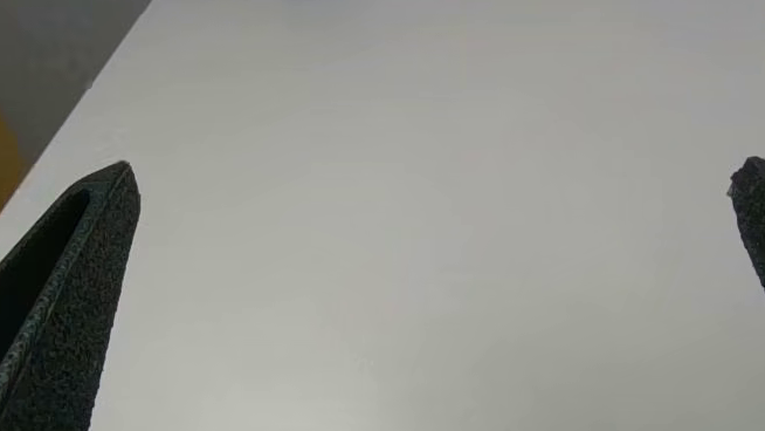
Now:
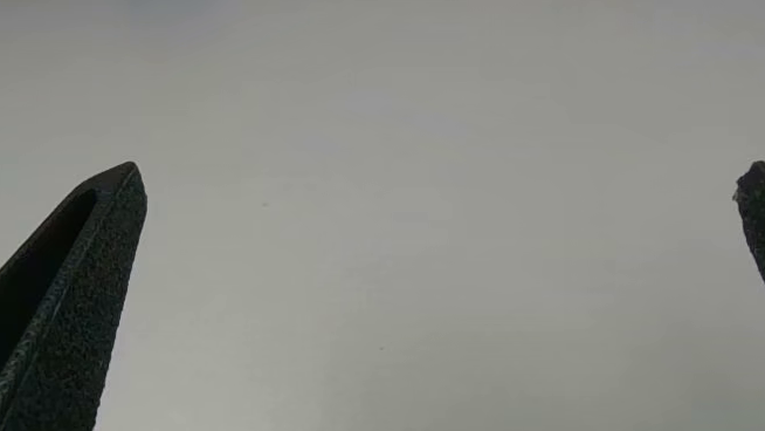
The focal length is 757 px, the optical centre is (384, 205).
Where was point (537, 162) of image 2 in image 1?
[687, 157]
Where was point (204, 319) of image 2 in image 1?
[359, 300]
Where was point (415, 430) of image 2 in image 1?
[558, 418]
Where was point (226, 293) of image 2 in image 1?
[379, 277]
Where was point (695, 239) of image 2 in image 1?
out of view
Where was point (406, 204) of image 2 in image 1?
[552, 197]
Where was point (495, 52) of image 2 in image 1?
[645, 41]
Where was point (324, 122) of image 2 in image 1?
[472, 113]
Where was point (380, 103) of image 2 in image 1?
[527, 95]
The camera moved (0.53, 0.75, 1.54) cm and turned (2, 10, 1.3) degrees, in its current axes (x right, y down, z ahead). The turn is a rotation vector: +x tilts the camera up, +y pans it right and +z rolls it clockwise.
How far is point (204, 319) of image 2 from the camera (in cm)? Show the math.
In image 1: (359, 300)
Lens distortion: small
With the camera's turn undone = (359, 300) rotated by (-2, -10, -1.3) degrees = (227, 331)
Disparity in x = 227 − 204 = 23 px
Pixels from centre = 227 − 384 = -157 px
Depth = (focal length × move right − pixels from centre × move ahead) ÷ disparity = (757 × 0.53 − (-157) × 1.54) ÷ 23 = (401.21 − (-241.78)) ÷ 23 = 642.99 ÷ 23 = 28.0 cm
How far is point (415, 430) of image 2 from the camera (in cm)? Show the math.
In image 1: (558, 418)
Lens distortion: small
With the camera's turn undone = (558, 418) rotated by (-2, -10, -1.3) degrees = (429, 439)
Disparity in x = 429 − 415 = 14 px
Pixels from centre = 429 − 384 = 45 px
Depth = (focal length × move right − pixels from centre × move ahead) ÷ disparity = (757 × 0.53 − 45 × 1.54) ÷ 14 = (401.21 − 69.3) ÷ 14 = 331.91 ÷ 14 = 23.7 cm
